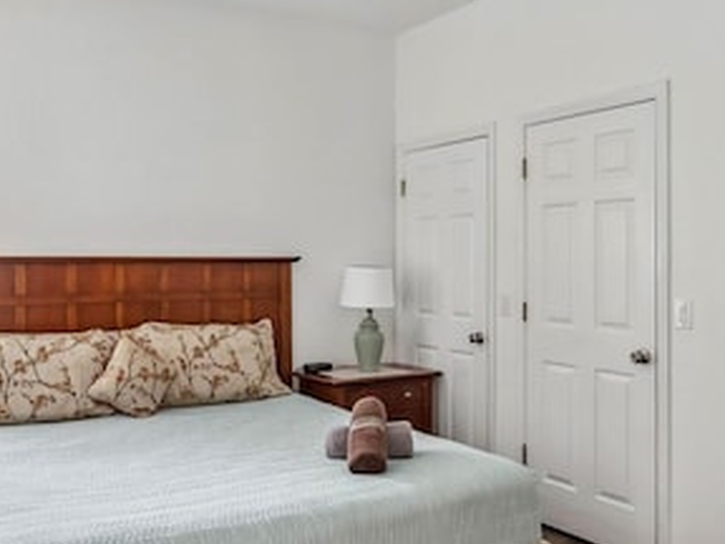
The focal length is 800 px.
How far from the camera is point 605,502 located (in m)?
3.68

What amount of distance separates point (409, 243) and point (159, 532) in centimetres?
312

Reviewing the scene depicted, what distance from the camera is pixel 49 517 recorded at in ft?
6.69

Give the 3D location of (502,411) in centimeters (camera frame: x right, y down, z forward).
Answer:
(73, 74, 421)

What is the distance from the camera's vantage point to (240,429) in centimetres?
320

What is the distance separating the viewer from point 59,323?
3.78 m

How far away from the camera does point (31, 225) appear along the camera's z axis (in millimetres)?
3795

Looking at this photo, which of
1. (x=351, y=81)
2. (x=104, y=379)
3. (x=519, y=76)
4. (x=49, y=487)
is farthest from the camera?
(x=351, y=81)

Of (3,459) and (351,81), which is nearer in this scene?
(3,459)

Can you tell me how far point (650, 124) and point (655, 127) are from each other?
4 cm

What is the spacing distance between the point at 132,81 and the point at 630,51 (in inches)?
94.5

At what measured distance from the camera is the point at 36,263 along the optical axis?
3737 mm

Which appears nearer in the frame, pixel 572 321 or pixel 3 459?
pixel 3 459

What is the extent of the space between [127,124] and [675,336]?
2.80 m

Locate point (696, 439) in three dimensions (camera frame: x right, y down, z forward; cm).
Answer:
(135, 69, 328)

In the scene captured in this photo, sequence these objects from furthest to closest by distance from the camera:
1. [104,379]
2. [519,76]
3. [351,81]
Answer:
[351,81] → [519,76] → [104,379]

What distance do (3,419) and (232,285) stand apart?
4.76 ft

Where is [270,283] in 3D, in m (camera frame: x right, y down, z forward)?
(-0.52, 0.07, 4.44)

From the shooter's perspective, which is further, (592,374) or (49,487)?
(592,374)

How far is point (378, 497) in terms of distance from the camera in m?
2.35

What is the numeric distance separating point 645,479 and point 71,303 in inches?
109

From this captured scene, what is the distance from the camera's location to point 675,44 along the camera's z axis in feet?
11.2

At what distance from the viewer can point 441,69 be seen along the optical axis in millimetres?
4649
